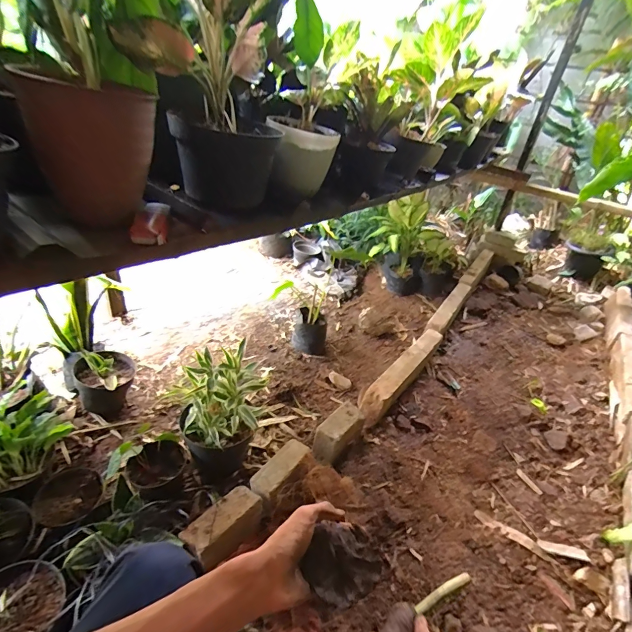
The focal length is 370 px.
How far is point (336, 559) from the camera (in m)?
0.407
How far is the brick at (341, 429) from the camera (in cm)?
116.5
